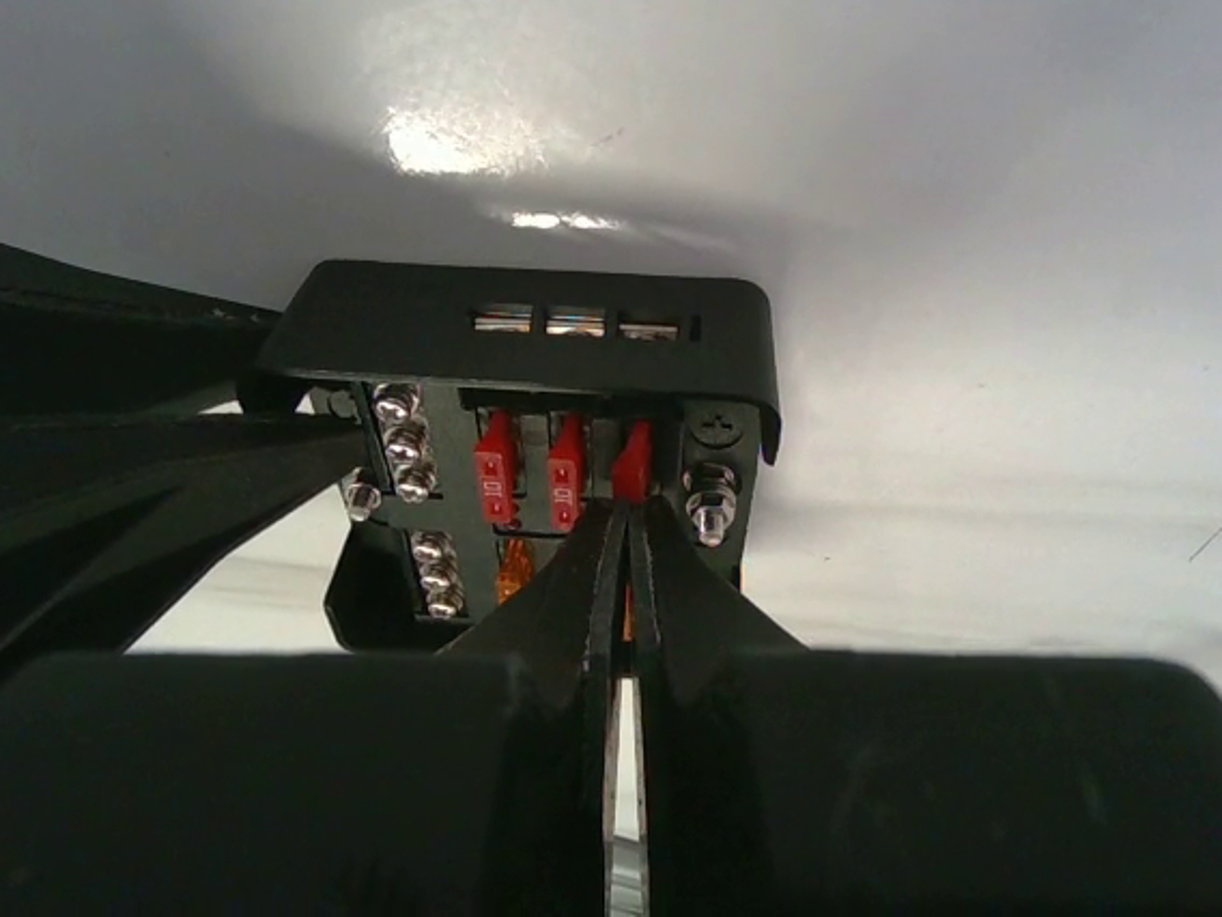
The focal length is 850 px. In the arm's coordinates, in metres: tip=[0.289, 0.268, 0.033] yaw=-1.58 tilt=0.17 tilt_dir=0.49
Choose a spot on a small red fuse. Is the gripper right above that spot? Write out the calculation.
Small red fuse: pixel (495, 453)
Going straight down, the gripper lands at: (617, 466)
Error right in the picture ≈ -0.020 m
Error up in the picture ≈ 0.009 m
Picture right, in the arm's axes = (cos(yaw), sin(yaw)) = (cos(-1.58), sin(-1.58)) = (-0.009, -1.000)
Picture up, in the arm's axes = (-sin(yaw), cos(yaw)) = (1.000, -0.009)
Move = error right × picture right + error up × picture up = -0.020 × (-0.009, -1.000) + 0.009 × (1.000, -0.009) = (0.009, 0.020) m
New position = tip + move = (0.289, 0.268) + (0.009, 0.020) = (0.298, 0.288) m
Length of the move = √(0.009² + 0.020²) = 0.022 m
Lined up (within 0.02 m)? 0.022 ≥ 0.02, so no
